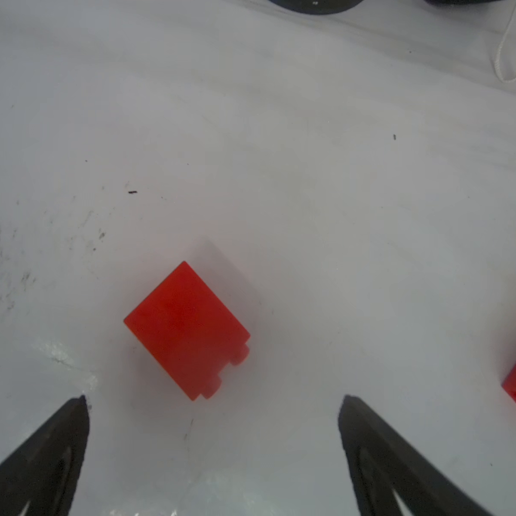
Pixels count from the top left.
| the red lego brick located at x=188, y=330 distance from fingertips (inches) | 1.1 |
